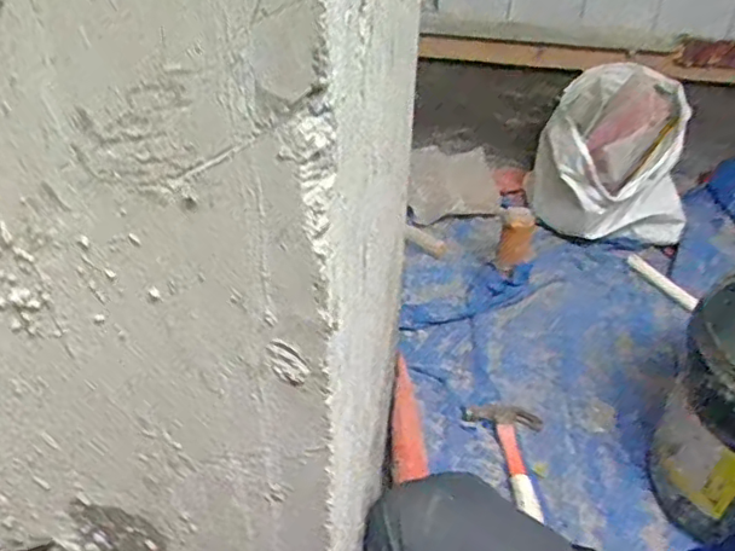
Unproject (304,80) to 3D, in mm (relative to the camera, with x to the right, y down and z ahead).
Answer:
(-22, -69, 241)

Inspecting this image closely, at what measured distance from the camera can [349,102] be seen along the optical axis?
73.1 cm

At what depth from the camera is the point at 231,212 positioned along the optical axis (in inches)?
11.22

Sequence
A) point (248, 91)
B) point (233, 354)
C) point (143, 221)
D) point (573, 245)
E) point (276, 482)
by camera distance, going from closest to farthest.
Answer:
point (248, 91) < point (143, 221) < point (233, 354) < point (276, 482) < point (573, 245)

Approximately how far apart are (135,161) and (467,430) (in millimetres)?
945

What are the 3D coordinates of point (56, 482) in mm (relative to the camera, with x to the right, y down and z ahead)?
(-212, 141, 464)

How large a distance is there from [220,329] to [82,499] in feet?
0.745

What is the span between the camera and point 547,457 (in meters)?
1.119

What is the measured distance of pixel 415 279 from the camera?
4.666 feet

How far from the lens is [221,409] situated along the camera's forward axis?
377 millimetres

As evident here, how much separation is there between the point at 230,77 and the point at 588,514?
3.212 ft

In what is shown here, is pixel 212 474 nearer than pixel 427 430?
Yes

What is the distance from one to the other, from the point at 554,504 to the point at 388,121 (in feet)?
2.140

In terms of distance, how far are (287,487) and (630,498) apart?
81.3 cm

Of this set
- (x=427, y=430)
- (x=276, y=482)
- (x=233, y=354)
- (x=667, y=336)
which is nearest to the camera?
(x=233, y=354)

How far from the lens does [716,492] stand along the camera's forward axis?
3.064 ft

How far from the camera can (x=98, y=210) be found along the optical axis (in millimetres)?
298

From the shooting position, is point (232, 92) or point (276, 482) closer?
point (232, 92)

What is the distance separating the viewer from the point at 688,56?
154.8cm

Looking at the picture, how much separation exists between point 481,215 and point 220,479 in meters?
1.307

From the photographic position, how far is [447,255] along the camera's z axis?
1.503 meters

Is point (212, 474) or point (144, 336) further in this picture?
point (212, 474)

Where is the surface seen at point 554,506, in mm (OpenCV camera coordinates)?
(285, 353, 1040)
